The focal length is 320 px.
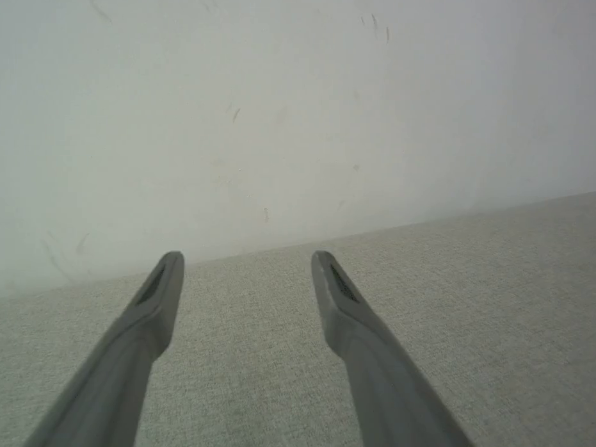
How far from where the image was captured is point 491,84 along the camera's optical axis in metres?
0.443

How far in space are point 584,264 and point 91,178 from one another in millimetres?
453

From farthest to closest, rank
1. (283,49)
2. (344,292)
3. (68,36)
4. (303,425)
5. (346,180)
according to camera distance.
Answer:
(346,180), (283,49), (68,36), (303,425), (344,292)

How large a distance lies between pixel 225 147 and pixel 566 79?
20.58 inches

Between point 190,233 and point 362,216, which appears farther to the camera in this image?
point 362,216

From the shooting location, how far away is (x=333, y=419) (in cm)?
16.5

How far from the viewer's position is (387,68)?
37.4 centimetres

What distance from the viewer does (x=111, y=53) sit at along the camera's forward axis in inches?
10.24

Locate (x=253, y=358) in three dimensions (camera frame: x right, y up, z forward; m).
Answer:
(-0.029, -0.086, 0.201)

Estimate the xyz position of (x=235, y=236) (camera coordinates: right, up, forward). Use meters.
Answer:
(-0.083, -0.017, 0.406)

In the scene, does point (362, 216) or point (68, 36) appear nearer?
point (68, 36)

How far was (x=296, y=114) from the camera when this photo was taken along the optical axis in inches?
14.03

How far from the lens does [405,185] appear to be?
0.476m

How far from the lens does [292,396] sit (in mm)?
177

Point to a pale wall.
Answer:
[235, 108]

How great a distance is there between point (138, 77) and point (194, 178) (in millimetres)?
117

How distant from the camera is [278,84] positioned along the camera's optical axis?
0.332m

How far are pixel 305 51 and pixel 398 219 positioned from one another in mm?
288
